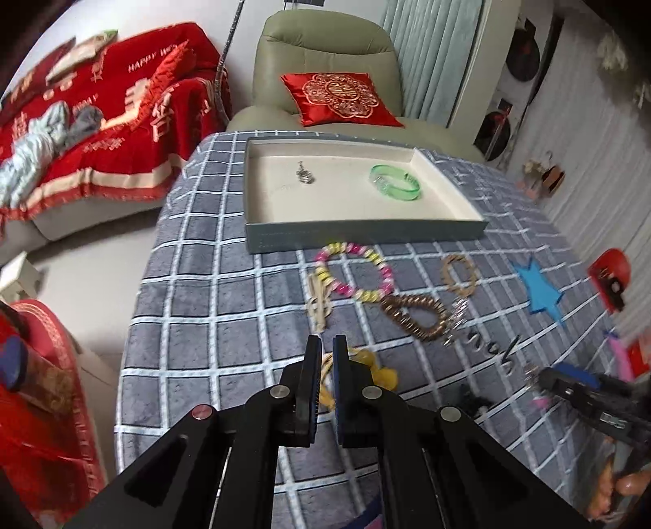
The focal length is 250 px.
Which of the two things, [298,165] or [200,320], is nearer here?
[200,320]

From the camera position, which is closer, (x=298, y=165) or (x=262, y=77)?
(x=298, y=165)

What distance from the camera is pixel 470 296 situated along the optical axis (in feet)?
0.758

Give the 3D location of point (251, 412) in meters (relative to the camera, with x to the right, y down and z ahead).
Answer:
(-0.023, 0.040, 0.065)

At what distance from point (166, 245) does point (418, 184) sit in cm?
33.0

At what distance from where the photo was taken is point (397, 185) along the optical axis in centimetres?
32.8

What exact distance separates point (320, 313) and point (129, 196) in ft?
3.065

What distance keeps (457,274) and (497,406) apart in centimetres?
14.6

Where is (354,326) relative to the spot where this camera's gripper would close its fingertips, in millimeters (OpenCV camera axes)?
(20, 2, 62)

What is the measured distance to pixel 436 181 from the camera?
358mm

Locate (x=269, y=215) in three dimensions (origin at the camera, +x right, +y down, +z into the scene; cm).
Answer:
(-6.2, -6.7, 25.5)

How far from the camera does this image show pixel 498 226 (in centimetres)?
33.9

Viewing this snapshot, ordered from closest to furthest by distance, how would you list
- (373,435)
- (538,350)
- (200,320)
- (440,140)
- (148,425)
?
1. (373,435)
2. (148,425)
3. (200,320)
4. (538,350)
5. (440,140)

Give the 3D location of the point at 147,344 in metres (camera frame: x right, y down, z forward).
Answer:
(-0.136, 0.050, 0.149)

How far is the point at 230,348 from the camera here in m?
0.167

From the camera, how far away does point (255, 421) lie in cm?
6.1

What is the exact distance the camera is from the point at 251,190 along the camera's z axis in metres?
0.278

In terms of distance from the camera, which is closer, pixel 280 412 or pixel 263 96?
pixel 280 412

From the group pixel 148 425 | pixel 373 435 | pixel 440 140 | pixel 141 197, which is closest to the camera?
pixel 373 435

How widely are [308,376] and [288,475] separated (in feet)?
0.314

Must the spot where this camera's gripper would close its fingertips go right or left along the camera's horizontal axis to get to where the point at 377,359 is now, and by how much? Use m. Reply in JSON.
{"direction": "right", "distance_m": 0.036}

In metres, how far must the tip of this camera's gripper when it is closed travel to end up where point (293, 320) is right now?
0.064

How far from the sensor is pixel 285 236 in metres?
0.215

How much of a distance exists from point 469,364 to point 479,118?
60.40 inches

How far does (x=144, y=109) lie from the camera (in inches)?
23.55

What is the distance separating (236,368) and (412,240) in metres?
0.215

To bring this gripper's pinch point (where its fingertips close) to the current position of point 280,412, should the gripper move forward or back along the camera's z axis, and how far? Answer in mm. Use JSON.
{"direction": "back", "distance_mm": 60}
